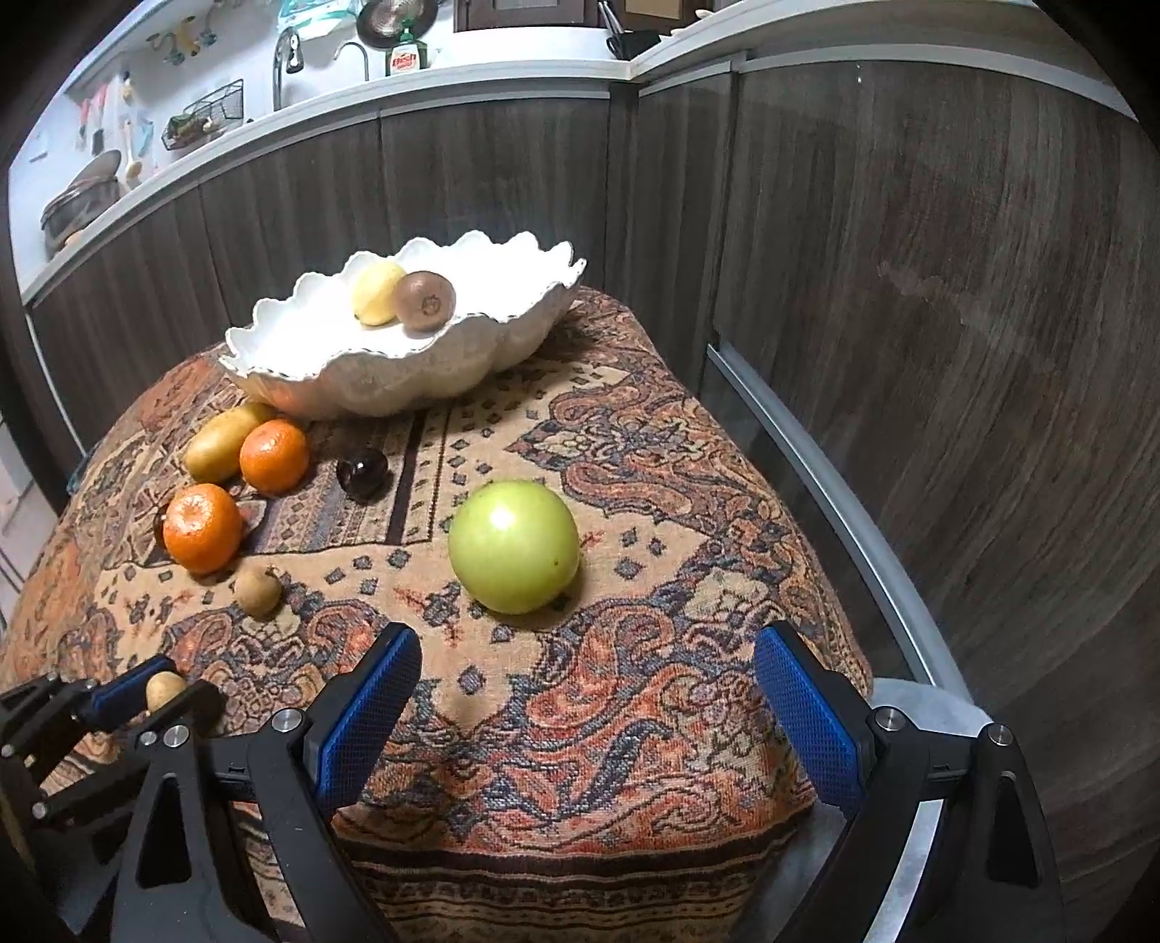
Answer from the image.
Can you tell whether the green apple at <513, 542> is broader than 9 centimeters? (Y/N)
N
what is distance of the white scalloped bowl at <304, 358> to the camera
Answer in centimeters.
Approximately 31.1 centimeters
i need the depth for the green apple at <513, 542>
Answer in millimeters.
Approximately 145 millimeters
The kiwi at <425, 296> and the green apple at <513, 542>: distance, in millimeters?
Approximately 265 millimeters
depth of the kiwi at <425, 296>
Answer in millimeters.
Approximately 314 millimeters
